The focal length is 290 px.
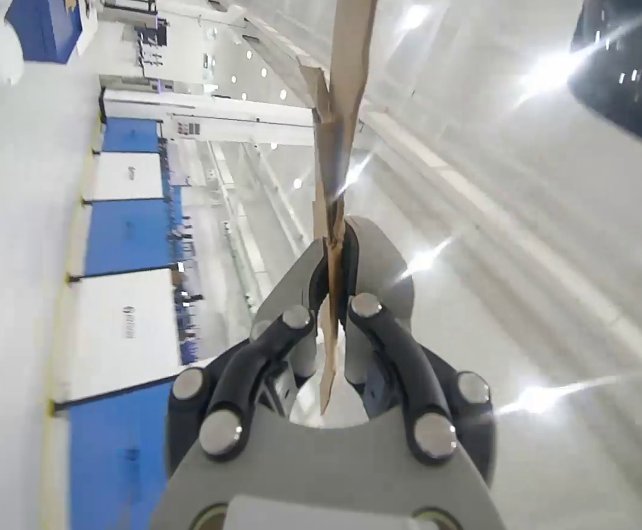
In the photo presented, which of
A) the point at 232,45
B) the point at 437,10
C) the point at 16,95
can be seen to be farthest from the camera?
the point at 232,45

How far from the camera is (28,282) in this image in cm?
226.0

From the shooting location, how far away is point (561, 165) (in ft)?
8.581

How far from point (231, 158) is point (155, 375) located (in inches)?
210.69

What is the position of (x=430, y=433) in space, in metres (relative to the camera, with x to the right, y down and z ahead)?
(0.022, 0.033, 0.059)

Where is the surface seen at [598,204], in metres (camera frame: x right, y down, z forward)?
(2.539, -0.542, 2.479)

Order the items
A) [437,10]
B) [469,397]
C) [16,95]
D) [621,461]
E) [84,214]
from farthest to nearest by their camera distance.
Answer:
[84,214] → [437,10] → [621,461] → [16,95] → [469,397]

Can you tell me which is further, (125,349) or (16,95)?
(125,349)

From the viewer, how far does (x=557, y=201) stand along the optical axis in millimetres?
2750

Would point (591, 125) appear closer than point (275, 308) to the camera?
No

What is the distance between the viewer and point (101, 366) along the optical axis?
2900 mm

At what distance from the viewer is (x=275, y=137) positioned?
5.025 meters

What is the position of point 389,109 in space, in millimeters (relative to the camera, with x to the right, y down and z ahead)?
(1075, -2324, 4102)

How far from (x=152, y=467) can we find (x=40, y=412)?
3.369ft

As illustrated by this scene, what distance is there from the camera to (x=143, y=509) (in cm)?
240.1

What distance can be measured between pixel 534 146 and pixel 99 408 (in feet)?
16.240

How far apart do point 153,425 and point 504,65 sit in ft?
16.355

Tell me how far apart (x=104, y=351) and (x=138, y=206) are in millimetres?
2185

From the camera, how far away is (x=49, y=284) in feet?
8.688

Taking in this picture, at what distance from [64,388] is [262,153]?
549.2cm

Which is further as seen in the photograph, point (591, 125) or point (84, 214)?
point (84, 214)

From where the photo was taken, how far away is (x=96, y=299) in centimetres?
324.4

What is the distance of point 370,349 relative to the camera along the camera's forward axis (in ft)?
0.280
